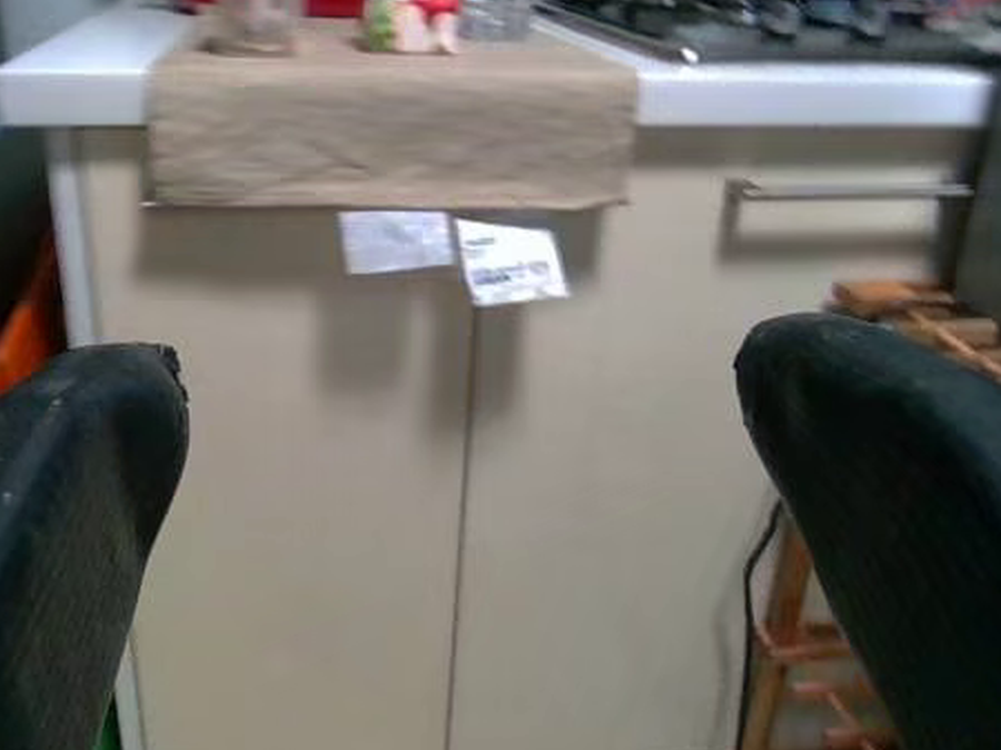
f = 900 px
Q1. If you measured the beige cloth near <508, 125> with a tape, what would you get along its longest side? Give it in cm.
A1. It comes to about 31.4 cm.

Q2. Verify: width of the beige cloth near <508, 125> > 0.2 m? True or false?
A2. false

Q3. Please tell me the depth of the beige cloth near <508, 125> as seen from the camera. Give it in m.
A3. 0.594 m, roughly.

